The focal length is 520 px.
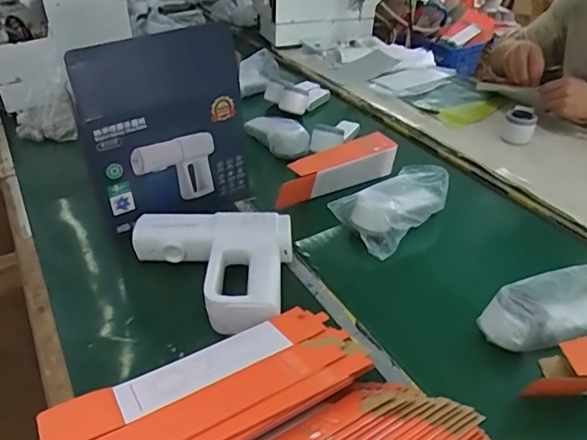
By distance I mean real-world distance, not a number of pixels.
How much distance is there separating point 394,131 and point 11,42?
813 millimetres

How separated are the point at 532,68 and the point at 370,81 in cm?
37.1

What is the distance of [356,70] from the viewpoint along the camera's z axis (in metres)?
1.352

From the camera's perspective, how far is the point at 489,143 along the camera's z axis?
1065 mm

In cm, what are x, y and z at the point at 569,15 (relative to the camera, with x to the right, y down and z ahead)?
(65.5, -48.4, 123.3)

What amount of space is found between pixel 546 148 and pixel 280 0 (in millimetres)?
820

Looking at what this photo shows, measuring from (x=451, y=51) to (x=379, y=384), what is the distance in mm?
2456

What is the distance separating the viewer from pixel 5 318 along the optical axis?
1004 mm

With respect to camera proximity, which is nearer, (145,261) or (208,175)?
(145,261)

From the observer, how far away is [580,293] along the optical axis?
0.603m

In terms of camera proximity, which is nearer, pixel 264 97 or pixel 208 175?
pixel 208 175

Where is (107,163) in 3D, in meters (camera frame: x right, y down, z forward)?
(-0.252, -0.077, 0.705)

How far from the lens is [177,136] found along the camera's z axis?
2.394ft

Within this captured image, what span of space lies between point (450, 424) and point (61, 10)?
1.029 metres

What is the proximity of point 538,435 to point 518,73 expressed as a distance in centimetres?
82.4

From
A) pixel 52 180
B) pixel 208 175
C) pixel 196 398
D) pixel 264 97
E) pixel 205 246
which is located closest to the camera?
pixel 196 398

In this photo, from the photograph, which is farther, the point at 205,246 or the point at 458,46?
the point at 458,46

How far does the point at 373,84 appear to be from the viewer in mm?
1284

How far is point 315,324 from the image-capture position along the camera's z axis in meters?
0.570

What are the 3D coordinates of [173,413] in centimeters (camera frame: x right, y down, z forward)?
(-10.9, 17.5, 47.1)

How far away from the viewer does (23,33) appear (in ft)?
3.513

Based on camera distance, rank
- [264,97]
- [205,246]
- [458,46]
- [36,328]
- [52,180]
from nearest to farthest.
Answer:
[36,328] < [205,246] < [52,180] < [264,97] < [458,46]

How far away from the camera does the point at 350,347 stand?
0.520 meters
